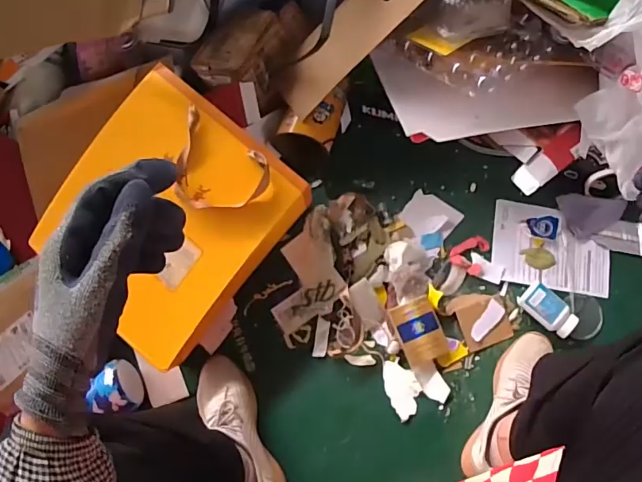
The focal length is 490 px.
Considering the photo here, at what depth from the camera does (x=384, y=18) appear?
2.370 feet

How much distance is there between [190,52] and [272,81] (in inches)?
6.80

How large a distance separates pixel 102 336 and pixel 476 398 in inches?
23.55

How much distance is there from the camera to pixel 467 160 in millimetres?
842

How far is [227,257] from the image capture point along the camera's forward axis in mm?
696

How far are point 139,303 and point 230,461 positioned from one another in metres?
0.270

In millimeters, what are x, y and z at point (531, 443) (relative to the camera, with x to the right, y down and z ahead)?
(226, 219, 462)

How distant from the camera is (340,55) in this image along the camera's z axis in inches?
30.31

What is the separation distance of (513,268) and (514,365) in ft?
0.567

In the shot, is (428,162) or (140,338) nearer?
(140,338)

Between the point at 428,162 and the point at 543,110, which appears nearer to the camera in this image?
the point at 543,110

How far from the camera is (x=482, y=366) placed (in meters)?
0.708

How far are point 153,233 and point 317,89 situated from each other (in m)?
0.570

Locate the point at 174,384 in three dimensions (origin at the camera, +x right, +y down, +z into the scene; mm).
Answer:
(-253, 223, 767)

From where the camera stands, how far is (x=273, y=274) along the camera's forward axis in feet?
2.591

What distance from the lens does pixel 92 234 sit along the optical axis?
0.861 ft

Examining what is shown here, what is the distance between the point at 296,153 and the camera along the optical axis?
0.887m

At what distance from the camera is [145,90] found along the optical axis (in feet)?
2.261

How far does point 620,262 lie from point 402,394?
1.453 ft

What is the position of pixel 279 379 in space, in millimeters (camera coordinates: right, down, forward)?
(-69, 213, 749)
